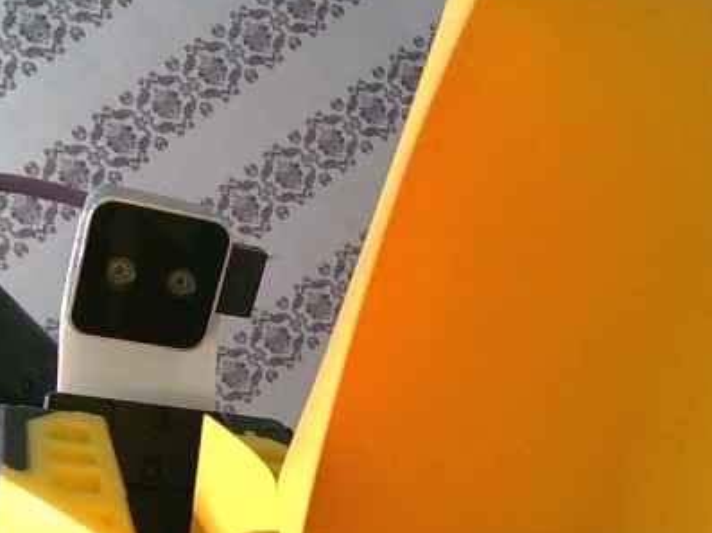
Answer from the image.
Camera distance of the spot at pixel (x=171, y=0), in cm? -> The z-distance from the camera to the spot at pixel (x=171, y=0) is 64.8 centimeters.
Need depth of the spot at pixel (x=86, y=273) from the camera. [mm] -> The spot at pixel (x=86, y=273) lies at roughly 198 millimeters from the camera.
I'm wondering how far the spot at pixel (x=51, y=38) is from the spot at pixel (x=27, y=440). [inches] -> In the real scene, the spot at pixel (x=27, y=440) and the spot at pixel (x=51, y=38) are separated by 20.1 inches, point to point.
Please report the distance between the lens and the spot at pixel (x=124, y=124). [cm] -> The spot at pixel (x=124, y=124) is at a depth of 63.9 centimeters.
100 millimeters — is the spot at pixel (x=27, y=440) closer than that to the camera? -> No.
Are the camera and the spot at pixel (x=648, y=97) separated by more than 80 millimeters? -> Yes.
